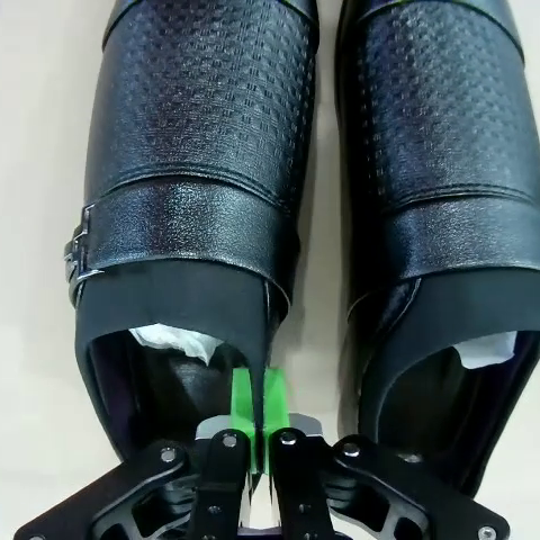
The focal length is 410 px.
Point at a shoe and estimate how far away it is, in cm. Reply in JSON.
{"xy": [182, 250], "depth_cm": 10.5}
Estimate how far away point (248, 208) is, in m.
0.114
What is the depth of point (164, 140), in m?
0.113
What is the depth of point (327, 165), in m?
0.179
